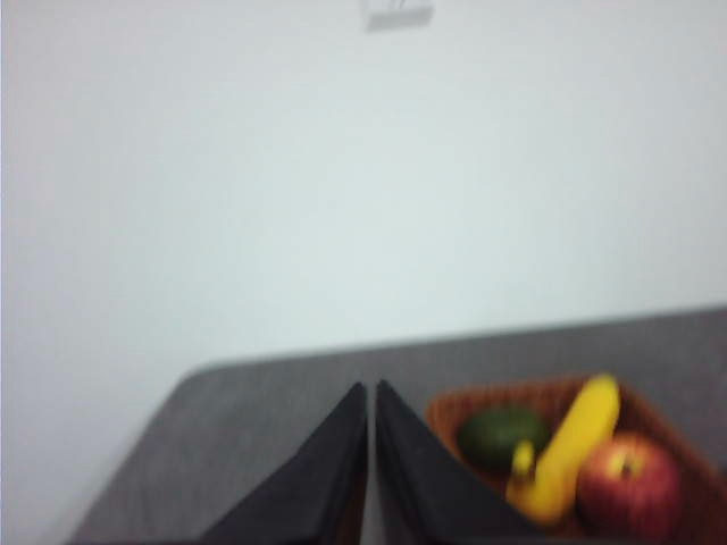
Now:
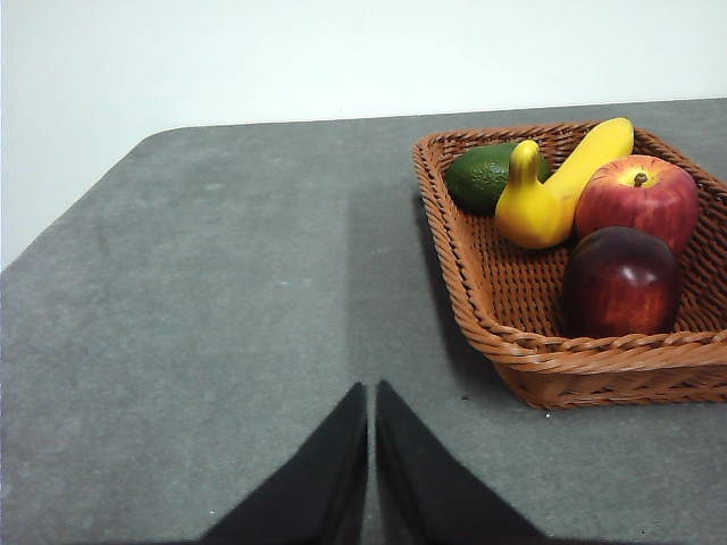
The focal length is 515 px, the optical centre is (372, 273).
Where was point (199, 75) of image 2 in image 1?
[232, 321]
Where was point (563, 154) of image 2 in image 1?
[559, 414]
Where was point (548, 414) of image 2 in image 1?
out of view
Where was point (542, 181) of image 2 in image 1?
[543, 450]
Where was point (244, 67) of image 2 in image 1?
[272, 312]
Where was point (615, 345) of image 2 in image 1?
out of view
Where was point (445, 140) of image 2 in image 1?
[453, 401]
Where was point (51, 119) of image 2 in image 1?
[98, 364]
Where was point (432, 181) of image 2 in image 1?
hidden
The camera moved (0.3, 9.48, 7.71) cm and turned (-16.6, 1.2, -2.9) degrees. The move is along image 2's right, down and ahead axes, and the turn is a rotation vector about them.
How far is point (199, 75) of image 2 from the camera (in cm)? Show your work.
Match in image 1: (232, 321)
Lens distortion: small
With the camera's turn undone = (232, 321) rotated by (16.6, -1.2, 2.9) degrees = (219, 163)
Shift in y = 163 − 75 = 88 px
Pixels from centre = 163 − 273 = -110 px
Depth = (focal length × move down − pixels from centre × move ahead) / shift = (515 × 9.48 − (-110) × 7.71) / 88 = (4882.2 − (-848.1)) / 88 = 5730.3 / 88 = 65.1 cm
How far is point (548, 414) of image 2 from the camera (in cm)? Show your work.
Match in image 1: out of view, so can't triangulate
Depth by eye ≈ 26.3 cm
